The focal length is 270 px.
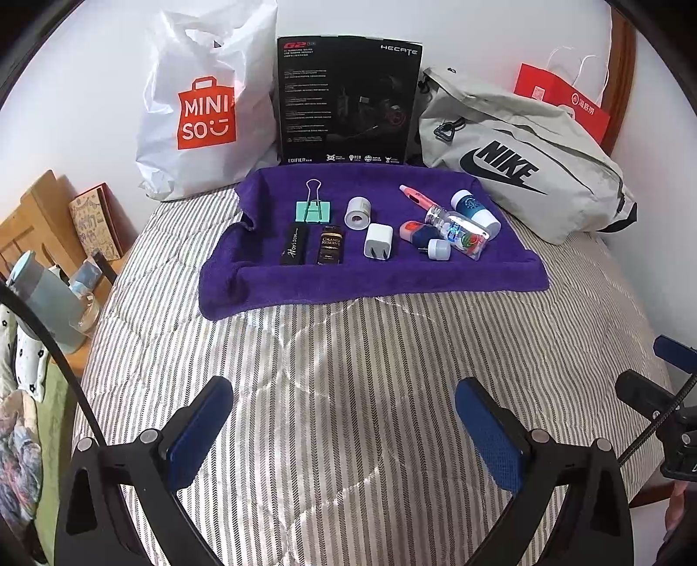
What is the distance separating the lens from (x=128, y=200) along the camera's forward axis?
1.575ft

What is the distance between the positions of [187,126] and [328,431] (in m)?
0.395

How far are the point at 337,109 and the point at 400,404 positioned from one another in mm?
401

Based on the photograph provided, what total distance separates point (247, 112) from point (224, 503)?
1.413 ft

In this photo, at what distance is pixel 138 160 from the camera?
0.966 ft

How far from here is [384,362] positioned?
22.1cm

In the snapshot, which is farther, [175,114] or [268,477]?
[175,114]

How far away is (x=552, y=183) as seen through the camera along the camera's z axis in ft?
0.890

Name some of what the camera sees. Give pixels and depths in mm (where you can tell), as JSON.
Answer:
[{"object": "grey-and-white striped quilt", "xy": [349, 370], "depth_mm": 216}, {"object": "plain white wall", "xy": [87, 86]}, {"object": "light wooden bedside cabinet", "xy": [35, 222]}]

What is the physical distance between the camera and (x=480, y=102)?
0.277 metres

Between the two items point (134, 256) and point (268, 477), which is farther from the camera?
point (134, 256)

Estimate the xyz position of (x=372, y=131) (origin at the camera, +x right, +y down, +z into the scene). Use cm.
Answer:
(4.5, -27.5, 36.5)

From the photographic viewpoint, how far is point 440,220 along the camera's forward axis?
0.964 ft

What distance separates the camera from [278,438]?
179 mm

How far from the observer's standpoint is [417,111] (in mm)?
359

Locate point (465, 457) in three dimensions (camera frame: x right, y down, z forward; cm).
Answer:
(9.6, 12.3, 17.0)

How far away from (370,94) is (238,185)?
23.9 centimetres

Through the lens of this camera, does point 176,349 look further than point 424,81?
No
